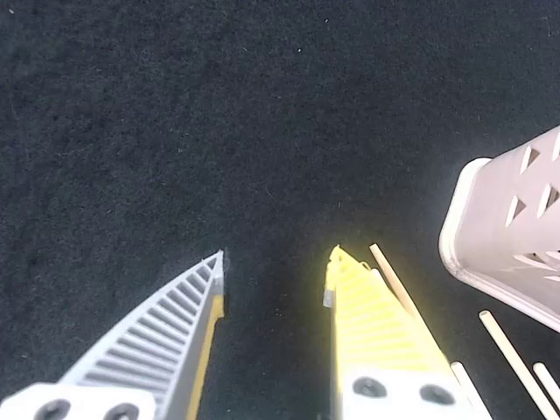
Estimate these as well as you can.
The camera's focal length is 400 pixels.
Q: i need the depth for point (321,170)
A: around 0.200 m
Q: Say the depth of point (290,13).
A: around 0.217 m
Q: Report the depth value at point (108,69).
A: around 0.189 m
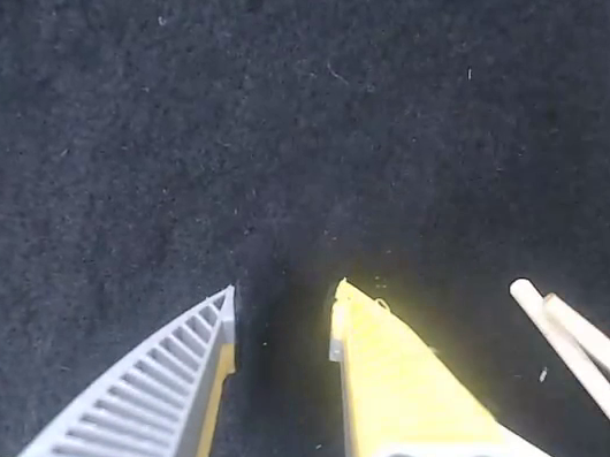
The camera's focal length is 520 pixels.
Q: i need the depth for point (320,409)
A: around 0.137 m
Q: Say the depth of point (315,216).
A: around 0.138 m
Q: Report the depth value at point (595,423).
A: around 0.143 m
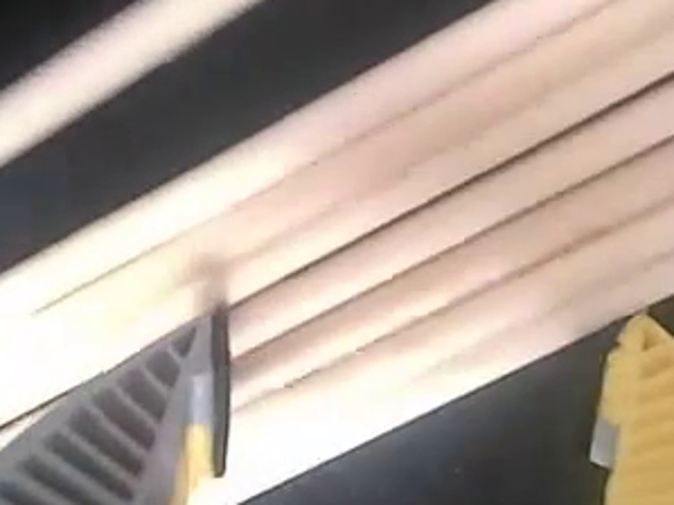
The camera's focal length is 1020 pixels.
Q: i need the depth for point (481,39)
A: around 0.111 m
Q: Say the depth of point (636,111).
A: around 0.118 m
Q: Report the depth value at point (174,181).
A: around 0.123 m
